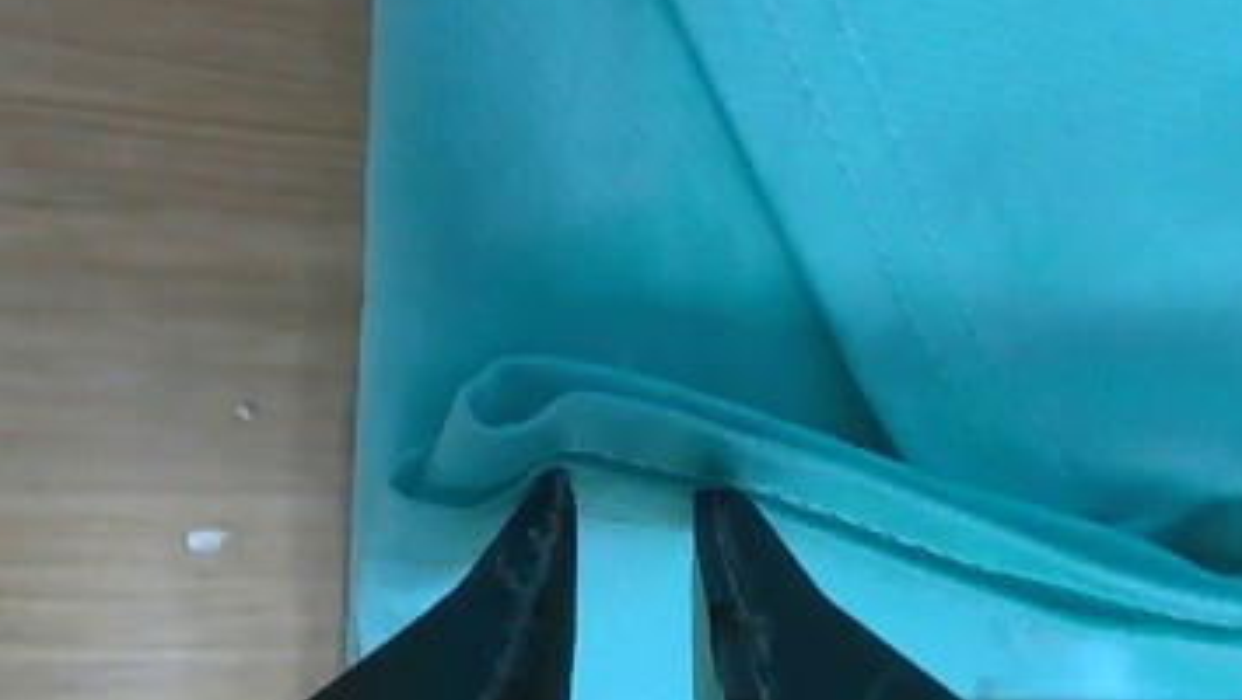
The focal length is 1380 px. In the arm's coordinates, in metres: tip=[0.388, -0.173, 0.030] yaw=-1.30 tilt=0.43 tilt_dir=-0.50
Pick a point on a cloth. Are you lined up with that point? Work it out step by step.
Cloth: pixel (1082, 29)
Going straight down, the gripper lands at: (619, 469)
Gap right in the picture ≈ 0.053 m
Gap up in the picture ≈ 0.044 m
Picture right, in the arm's axes = (cos(yaw), sin(yaw)) = (cos(-1.30), sin(-1.30)) = (0.267, -0.964)
Picture up, in the arm's axes = (-sin(yaw), cos(yaw)) = (0.964, 0.267)
Move = gap right × picture right + gap up × picture up = 0.053 × (0.267, -0.964) + 0.044 × (0.964, 0.267) = (0.057, -0.039) m
New position = tip + move = (0.388, -0.173) + (0.057, -0.039) = (0.445, -0.212) m
Length of the move = √(0.057² + (-0.039)²) = 0.069 m
Lined up (within 0.02 m)? 0.069 ≥ 0.02, so no
